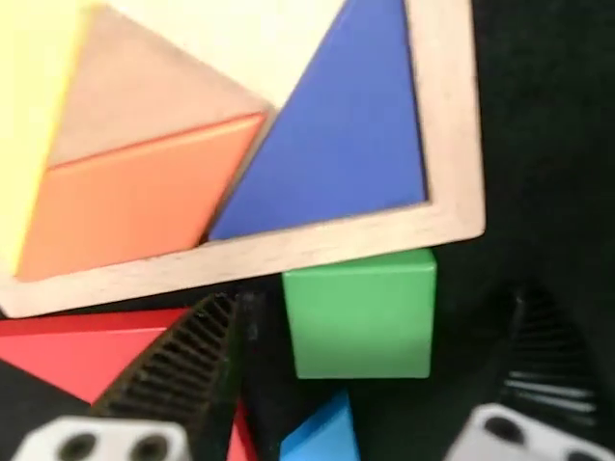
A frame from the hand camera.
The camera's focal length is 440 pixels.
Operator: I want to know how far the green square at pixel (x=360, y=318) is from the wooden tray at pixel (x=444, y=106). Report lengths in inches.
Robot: 2.2
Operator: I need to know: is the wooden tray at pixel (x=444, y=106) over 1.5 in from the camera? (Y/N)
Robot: Y
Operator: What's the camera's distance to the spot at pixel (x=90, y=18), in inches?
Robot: 3.4
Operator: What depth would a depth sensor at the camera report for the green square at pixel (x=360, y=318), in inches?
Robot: 4.5
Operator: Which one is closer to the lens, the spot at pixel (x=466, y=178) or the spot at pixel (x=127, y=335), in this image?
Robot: spot at pixel (x=466, y=178)
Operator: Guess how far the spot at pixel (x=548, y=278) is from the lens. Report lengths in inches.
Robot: 4.6
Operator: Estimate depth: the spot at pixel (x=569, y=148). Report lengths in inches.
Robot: 3.9
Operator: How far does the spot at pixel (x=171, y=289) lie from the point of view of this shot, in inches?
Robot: 4.5
